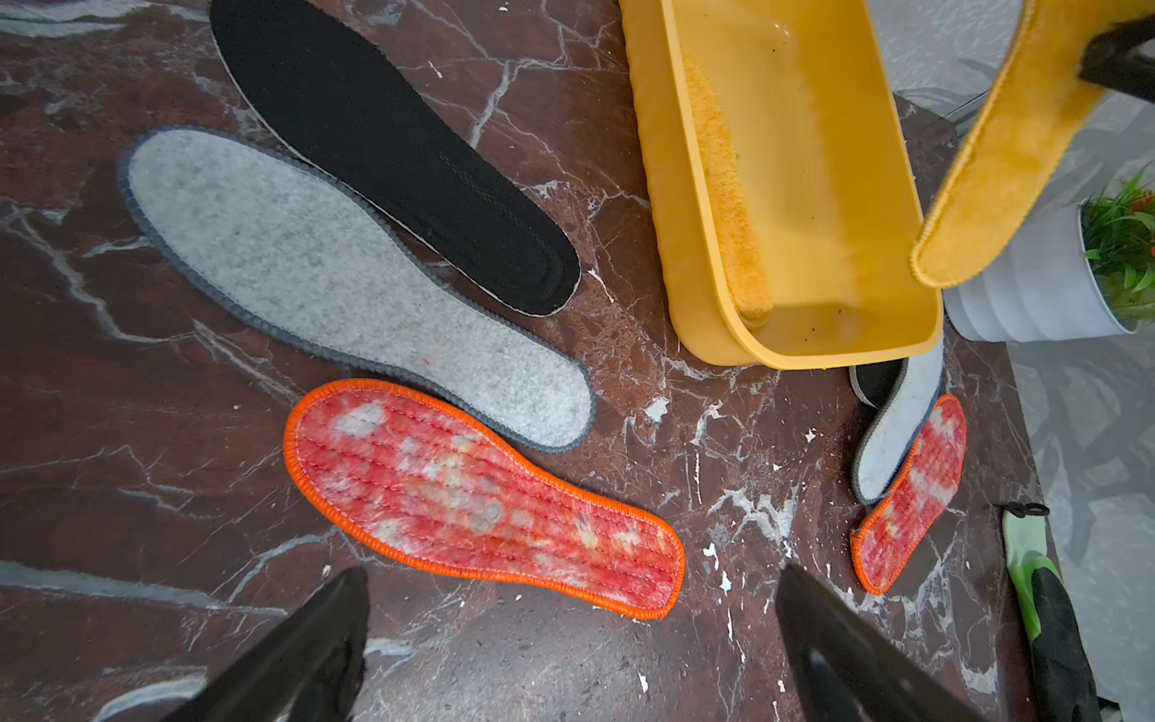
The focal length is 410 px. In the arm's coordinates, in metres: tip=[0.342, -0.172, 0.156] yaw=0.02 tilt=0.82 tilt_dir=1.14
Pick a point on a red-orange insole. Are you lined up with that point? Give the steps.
Red-orange insole: pixel (482, 500)
Spot straight below the gripper: (467, 521)
Error right in the image ≈ 0.007 m
Error up in the image ≈ 0.009 m
Image right, in the arm's axes = (cos(yaw), sin(yaw)) = (cos(0.02), sin(0.02)) = (1.000, 0.020)
Image up, in the arm's axes = (-sin(yaw), cos(yaw)) = (-0.020, 1.000)
Move = error right × image right + error up × image up = 0.007 × (1.000, 0.020) + 0.009 × (-0.020, 1.000) = (0.007, 0.009) m
Goal = tip + move = (0.342, -0.172) + (0.007, 0.009) = (0.349, -0.163) m
Distance to move = √(0.007² + 0.009²) = 0.011 m
Lined up (within 0.02 m)? 0.011 < 0.02, so yes
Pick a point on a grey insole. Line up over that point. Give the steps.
Grey insole: pixel (349, 287)
Spot straight below the gripper: (467, 521)
Error right in the image ≈ -0.068 m
Error up in the image ≈ 0.110 m
Image right, in the arm's axes = (cos(yaw), sin(yaw)) = (cos(0.02), sin(0.02)) = (1.000, 0.020)
Image up, in the arm's axes = (-sin(yaw), cos(yaw)) = (-0.020, 1.000)
Move = error right × image right + error up × image up = -0.068 × (1.000, 0.020) + 0.110 × (-0.020, 1.000) = (-0.070, 0.109) m
Goal = tip + move = (0.342, -0.172) + (-0.070, 0.109) = (0.272, -0.063) m
Distance to move = √((-0.070)² + 0.109²) = 0.130 m
Lined up to begin with (within 0.02 m)? 0.130 ≥ 0.02, so no
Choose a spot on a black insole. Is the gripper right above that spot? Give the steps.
Black insole: pixel (387, 149)
Spot straight below the gripper: (467, 521)
Error right in the image ≈ -0.058 m
Error up in the image ≈ 0.190 m
Image right, in the arm's axes = (cos(yaw), sin(yaw)) = (cos(0.02), sin(0.02)) = (1.000, 0.020)
Image up, in the arm's axes = (-sin(yaw), cos(yaw)) = (-0.020, 1.000)
Move = error right × image right + error up × image up = -0.058 × (1.000, 0.020) + 0.190 × (-0.020, 1.000) = (-0.062, 0.189) m
Goal = tip + move = (0.342, -0.172) + (-0.062, 0.189) = (0.280, 0.017) m
Distance to move = √((-0.062)² + 0.189²) = 0.199 m
Lined up (within 0.02 m)? 0.199 ≥ 0.02, so no
